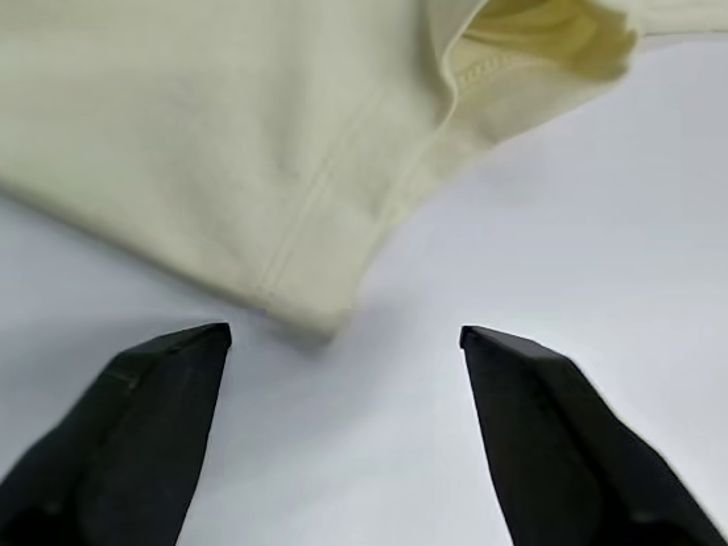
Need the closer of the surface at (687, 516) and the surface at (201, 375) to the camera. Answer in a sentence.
Between the surface at (687, 516) and the surface at (201, 375), the one that comes first in depth is the surface at (687, 516).
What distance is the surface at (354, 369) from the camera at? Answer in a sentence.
The surface at (354, 369) lies at roughly 10 cm from the camera.
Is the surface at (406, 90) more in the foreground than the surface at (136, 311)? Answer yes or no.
No.
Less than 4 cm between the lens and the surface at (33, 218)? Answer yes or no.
No.
